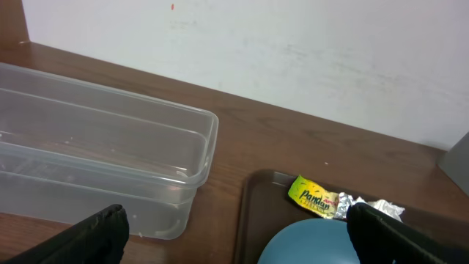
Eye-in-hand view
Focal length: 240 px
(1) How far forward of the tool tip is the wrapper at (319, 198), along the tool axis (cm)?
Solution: 18.7 cm
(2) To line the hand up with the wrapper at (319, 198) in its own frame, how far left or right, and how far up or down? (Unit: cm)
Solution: 11.8 cm to the right; 15.6 cm down
